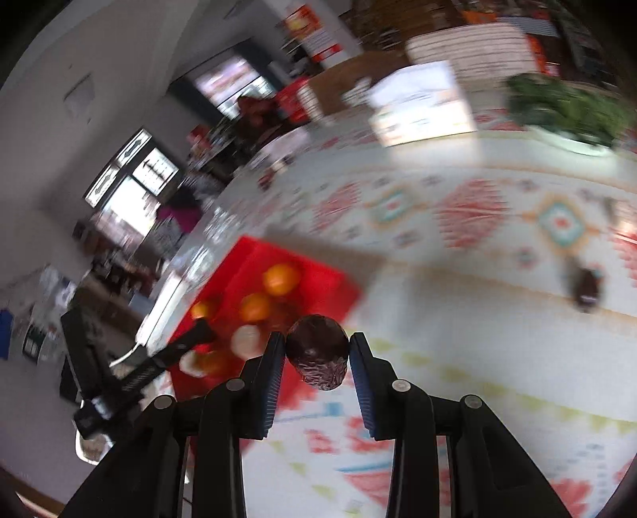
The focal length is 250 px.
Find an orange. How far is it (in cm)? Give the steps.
Position in the image: (282, 277)
Opposite edges: (265, 287), (298, 270)
Apparent size = √((298 − 265)² + (287 − 270)²) = 37 px
Actual size ≈ 3.9 cm
Distance = focal length × actual size ÷ apparent size = 250 × 3.9 ÷ 37 = 26.4 cm
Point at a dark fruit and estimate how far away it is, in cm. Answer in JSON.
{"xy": [317, 344], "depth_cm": 10.5}
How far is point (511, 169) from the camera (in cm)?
17.6
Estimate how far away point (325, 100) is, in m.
0.779
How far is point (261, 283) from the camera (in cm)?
31.5
